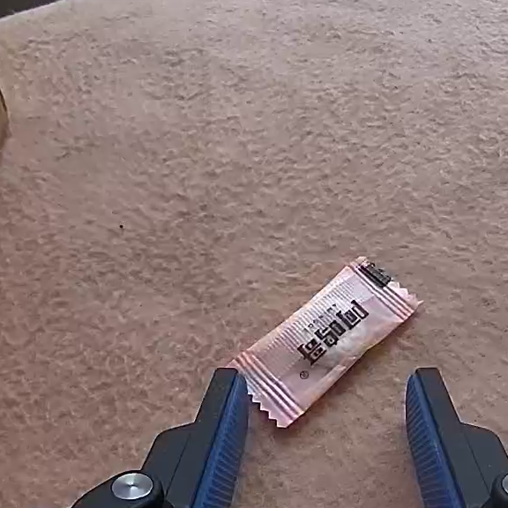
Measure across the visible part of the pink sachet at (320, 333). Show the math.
True size ≈ 2.0 cm
Endpoints: (298, 309), (350, 366)
Size in pixels = √((350 − 298)² + (366 − 309)²) = 77 px
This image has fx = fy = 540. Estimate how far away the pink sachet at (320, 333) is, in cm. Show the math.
Depth = focal length × true size / size in pixels = 540 × 2.0 / 77 = 14.0 cm
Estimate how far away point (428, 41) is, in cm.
19.7
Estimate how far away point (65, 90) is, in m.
0.191
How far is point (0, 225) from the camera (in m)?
0.158
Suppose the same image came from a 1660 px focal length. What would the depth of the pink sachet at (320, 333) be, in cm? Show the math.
Depth = focal length × true size / size in pixels = 1660 × 2.0 / 77 = 43.1 cm
